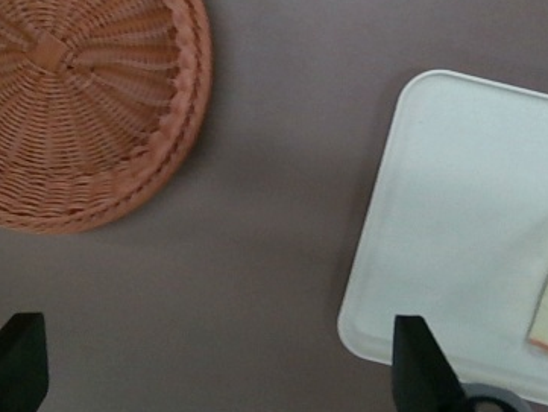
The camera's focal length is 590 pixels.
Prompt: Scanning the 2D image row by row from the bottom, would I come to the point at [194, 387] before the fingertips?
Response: Yes

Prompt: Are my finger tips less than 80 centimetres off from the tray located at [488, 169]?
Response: Yes

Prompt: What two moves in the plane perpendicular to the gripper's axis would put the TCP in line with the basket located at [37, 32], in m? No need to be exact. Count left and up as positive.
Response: 0.18, 0.08

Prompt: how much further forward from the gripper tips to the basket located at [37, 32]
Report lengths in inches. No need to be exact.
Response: 14

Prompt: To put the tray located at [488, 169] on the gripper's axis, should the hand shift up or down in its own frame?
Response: down

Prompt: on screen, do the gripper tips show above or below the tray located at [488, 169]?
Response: Below

